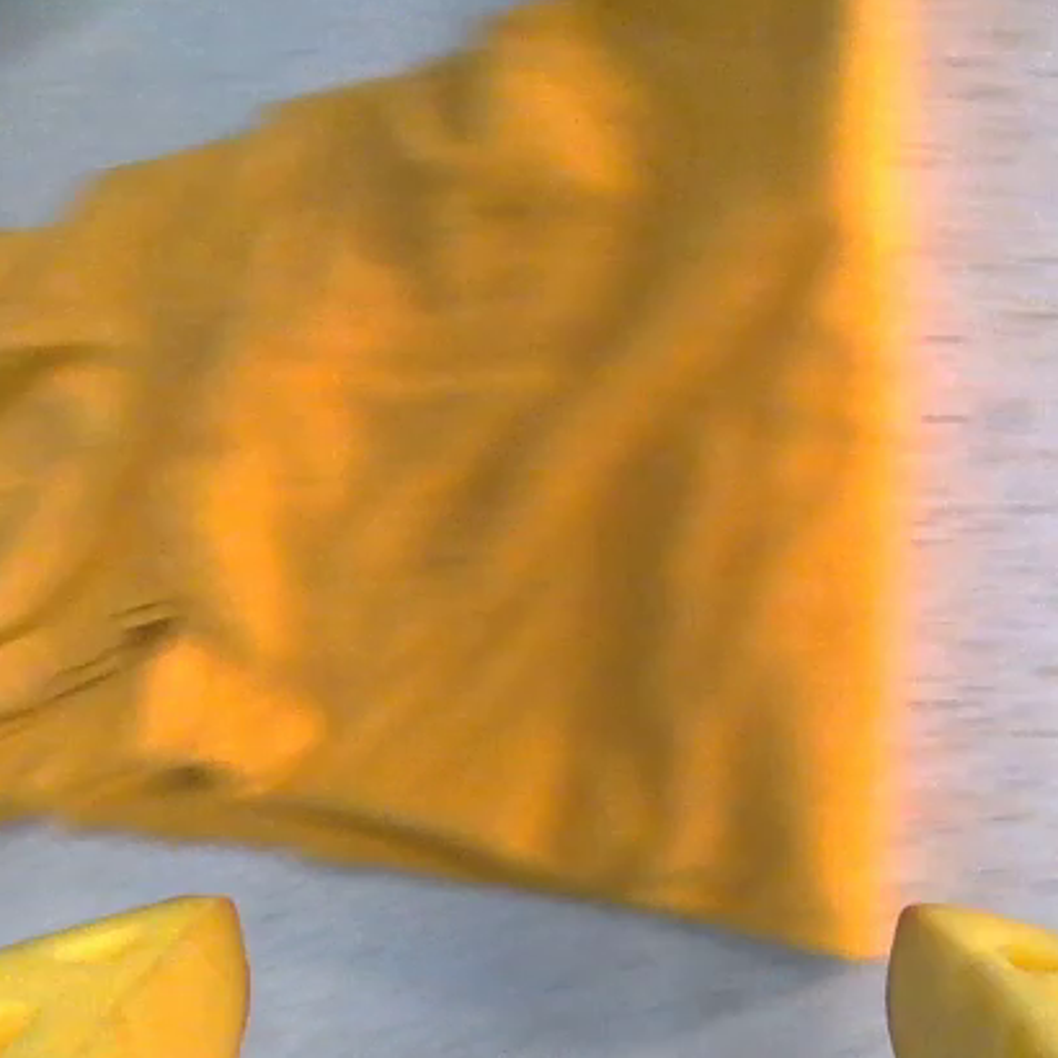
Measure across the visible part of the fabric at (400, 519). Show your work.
Real size ≈ 23.3 cm
Edge pixels: (354, 863), (465, 50)
Size in pixels = √((465 − 354)² + (863 − 50)²) = 821 px
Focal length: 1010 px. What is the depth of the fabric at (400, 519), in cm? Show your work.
Depth = focal length × real size ÷ size in pixels = 1010 × 23.3 ÷ 821 = 28.7 cm
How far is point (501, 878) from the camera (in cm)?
25.4
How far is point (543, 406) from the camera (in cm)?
25.9
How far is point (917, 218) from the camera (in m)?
0.22
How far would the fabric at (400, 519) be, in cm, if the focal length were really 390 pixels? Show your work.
Depth = focal length × real size ÷ size in pixels = 390 × 23.3 ÷ 821 = 11.1 cm
